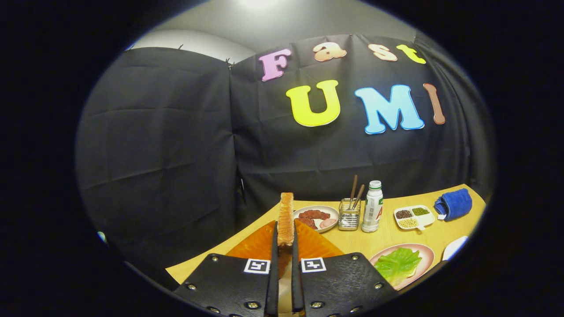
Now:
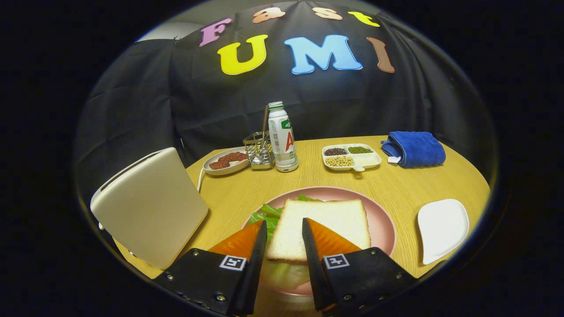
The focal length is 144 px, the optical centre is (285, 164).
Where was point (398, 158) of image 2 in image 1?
[444, 216]
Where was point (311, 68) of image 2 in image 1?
[382, 127]
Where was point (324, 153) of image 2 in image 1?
[396, 216]
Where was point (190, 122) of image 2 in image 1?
[257, 166]
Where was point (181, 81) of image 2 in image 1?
[246, 120]
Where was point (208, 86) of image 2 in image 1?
[279, 134]
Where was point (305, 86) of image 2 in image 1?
[377, 148]
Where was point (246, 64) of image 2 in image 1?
[320, 116]
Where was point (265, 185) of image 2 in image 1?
[358, 246]
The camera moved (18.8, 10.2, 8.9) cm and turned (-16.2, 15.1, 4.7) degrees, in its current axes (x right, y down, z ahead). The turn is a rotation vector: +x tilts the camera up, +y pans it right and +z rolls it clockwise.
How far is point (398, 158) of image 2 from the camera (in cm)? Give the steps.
Same point in image 1: (444, 216)
Lens distortion: too large to triangulate
Estimated depth ≈ 31.4 cm
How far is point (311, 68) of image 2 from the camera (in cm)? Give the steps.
Same point in image 1: (382, 127)
Lens distortion: too large to triangulate
Estimated depth ≈ 56.7 cm
